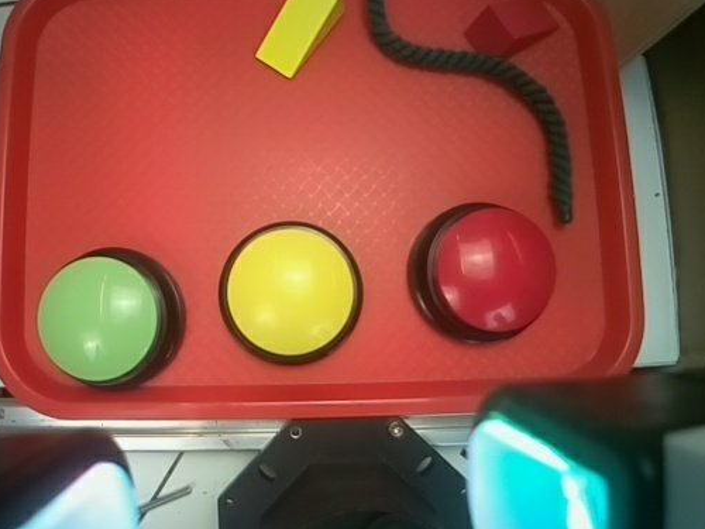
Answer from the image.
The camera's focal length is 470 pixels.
What is the depth value of the spot at pixel (261, 319)?
About 25.8 centimetres.

Where in the image can you see the red tray?
(161, 130)

How far away does the yellow block sit from the point where this was shot?
About 30.0 centimetres.

Find a red-domed button. Give the pixel, then the depth in cm.
(495, 270), 27.2 centimetres

